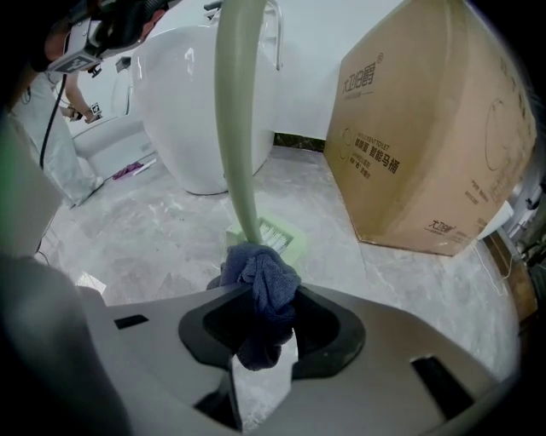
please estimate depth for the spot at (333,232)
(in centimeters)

Roughly 31.4 cm.

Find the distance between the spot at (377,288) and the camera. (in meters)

Maybe 0.208 m.

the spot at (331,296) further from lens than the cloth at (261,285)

No

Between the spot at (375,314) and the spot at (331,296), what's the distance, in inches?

roughly 1.2 in

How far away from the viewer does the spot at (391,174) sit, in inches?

8.1 in.

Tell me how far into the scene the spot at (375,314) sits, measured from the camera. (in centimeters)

Approximately 4.7 cm.

